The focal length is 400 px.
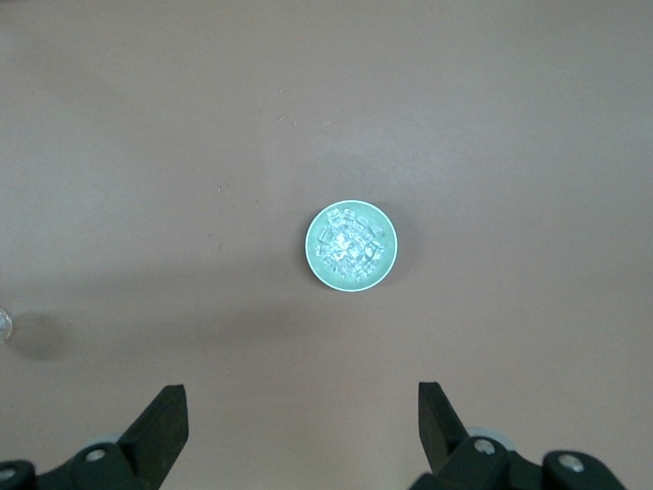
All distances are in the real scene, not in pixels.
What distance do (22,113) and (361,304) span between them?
611 mm

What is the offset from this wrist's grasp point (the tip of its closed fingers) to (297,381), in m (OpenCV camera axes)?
(-0.042, 0.165, 0.494)

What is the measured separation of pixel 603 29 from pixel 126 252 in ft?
2.69

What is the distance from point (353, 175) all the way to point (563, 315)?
0.41m

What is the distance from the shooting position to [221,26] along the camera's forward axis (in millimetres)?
594

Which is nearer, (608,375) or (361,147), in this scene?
(361,147)

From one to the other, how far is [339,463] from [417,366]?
0.22 metres

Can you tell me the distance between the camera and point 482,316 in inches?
25.35

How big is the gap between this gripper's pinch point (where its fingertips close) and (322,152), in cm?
49.6

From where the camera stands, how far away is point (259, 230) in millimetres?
629

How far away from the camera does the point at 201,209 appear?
626 millimetres

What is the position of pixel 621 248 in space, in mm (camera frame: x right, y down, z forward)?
(473, 3, 630)

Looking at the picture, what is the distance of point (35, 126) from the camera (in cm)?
61.2

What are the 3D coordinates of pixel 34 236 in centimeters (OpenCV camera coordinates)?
(-47.6, -1.7, 63.2)

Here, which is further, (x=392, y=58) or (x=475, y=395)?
(x=475, y=395)

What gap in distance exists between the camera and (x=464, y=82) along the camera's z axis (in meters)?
0.60

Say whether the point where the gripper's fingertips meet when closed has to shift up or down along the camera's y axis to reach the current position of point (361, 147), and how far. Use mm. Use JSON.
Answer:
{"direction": "up", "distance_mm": 214}

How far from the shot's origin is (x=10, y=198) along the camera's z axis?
2.050 ft

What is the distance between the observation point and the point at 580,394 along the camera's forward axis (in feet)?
2.16

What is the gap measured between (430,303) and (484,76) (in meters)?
0.36

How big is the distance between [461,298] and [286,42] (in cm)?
48.6

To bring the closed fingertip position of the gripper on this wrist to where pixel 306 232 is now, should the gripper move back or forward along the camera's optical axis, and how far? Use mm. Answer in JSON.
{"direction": "forward", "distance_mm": 466}

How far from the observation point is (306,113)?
608 millimetres

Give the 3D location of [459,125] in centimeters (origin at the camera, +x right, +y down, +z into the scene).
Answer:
(20.3, -18.8, 61.0)
